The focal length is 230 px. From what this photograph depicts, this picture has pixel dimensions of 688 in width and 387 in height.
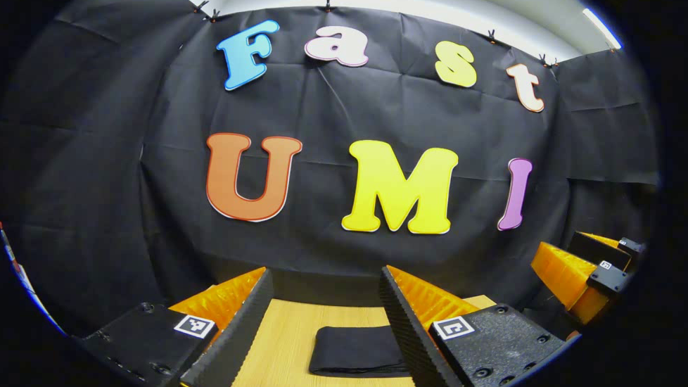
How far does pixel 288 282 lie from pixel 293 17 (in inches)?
42.62

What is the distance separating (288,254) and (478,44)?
117.1 cm

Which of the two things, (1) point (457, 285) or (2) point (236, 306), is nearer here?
(2) point (236, 306)

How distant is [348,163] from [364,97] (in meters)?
0.239

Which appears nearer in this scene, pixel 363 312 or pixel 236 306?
pixel 236 306

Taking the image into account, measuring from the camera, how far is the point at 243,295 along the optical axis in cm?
11.0

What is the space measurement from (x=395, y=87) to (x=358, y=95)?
12.8 centimetres

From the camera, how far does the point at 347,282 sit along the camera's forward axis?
0.677 metres

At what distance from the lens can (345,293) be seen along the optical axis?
692 millimetres

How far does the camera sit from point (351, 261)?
0.669 metres

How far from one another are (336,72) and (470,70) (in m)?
0.518

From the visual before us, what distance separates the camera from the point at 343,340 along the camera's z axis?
512 millimetres

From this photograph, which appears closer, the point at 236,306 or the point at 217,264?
the point at 236,306

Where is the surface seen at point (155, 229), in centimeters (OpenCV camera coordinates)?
(-68.2, 16.3, 60.1)

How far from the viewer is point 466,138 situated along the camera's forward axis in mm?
662

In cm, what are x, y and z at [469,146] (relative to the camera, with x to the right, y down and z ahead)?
(43.0, -17.6, 66.5)

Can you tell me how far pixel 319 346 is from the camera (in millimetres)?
474

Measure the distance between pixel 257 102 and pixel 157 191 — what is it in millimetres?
508

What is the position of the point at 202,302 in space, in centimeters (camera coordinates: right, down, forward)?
(-7.4, 6.8, 9.0)

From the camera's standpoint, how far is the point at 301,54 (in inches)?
23.93

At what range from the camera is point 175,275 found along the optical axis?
2.055 ft
